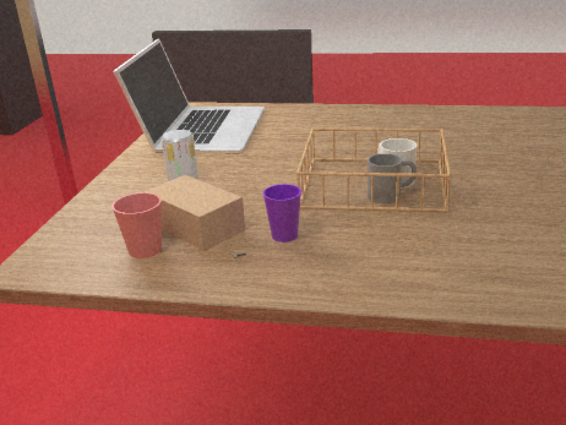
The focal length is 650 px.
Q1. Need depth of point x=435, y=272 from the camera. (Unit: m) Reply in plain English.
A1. Close to 1.05m.

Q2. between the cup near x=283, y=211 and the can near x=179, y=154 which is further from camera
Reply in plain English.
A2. The can is the more distant one.

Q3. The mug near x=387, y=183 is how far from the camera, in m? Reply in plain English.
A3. 1.27m.

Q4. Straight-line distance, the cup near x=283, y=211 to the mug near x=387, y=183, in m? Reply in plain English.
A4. My estimate is 0.25m.

